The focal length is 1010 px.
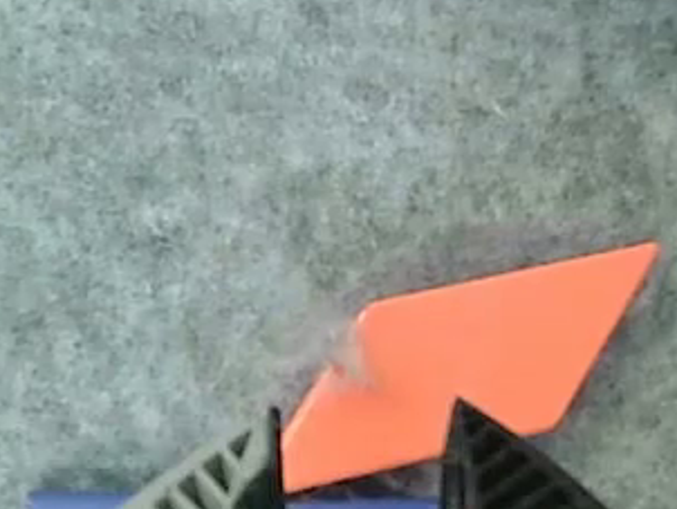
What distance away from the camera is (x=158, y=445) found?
0.16m

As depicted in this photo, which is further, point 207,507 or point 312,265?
point 312,265

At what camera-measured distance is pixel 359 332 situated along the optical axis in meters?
0.15

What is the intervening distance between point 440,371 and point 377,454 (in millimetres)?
16

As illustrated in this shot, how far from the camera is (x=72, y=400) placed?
0.525 feet

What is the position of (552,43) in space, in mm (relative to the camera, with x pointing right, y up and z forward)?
(35, 35, 169)

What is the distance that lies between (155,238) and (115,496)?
41 mm

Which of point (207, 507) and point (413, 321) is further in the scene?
point (413, 321)

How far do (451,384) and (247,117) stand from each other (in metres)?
0.05

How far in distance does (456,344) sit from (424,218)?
0.02 m

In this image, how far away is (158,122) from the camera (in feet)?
0.54

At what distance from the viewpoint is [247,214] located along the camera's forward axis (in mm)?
164

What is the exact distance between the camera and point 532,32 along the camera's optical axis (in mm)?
169

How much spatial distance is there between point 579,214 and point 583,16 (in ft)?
0.11

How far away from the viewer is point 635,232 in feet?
0.55

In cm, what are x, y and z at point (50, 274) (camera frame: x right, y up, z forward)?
(-4.5, -0.3, 16.1)

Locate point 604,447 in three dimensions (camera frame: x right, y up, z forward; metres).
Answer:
(0.044, -0.032, 0.165)

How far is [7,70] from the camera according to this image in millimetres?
163

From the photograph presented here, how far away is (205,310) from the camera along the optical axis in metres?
0.16

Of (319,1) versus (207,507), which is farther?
(319,1)
